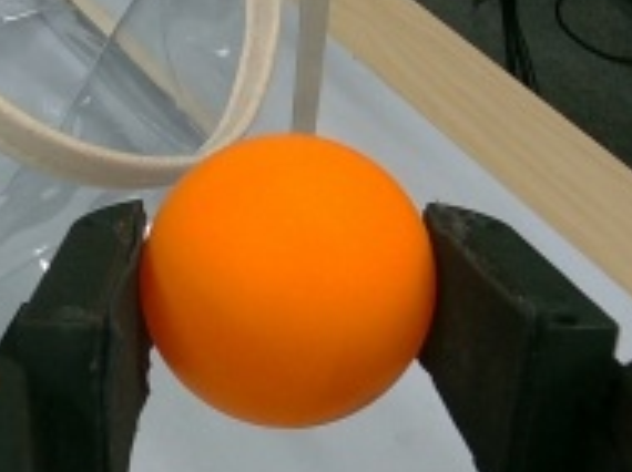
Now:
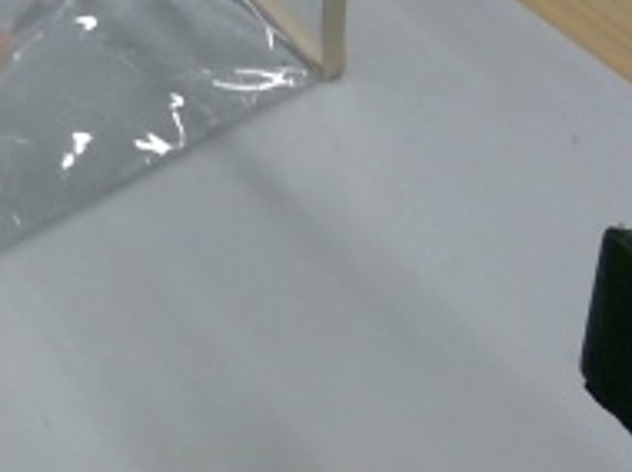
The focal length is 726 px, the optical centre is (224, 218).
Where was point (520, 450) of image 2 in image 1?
out of view
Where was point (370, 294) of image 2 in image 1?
[327, 467]
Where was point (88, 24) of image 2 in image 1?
hidden
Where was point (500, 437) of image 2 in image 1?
out of view
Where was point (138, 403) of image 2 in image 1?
out of view
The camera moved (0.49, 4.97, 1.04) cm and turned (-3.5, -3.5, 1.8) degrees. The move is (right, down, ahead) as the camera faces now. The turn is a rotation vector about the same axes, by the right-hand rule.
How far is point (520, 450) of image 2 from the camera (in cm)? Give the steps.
Same point in image 1: out of view, so can't triangulate
Depth by eye ≈ 24.4 cm
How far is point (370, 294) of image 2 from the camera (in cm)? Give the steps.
Same point in image 1: (327, 467)
Lens distortion: small
Without the rotation = (327, 467) rotated by (3.5, 3.5, -1.8) degrees = (377, 417)
Disparity in y = 417 - 294 = 123 px
Pixels from centre = 417 - 218 = 199 px
Depth = (focal length · move down - pixels from centre · move ahead) / disparity = (726 · 4.97 - 199 · 1.04) / 123 = (3608.22 - 206.96) / 123 = 3401.26 / 123 = 27.7 cm
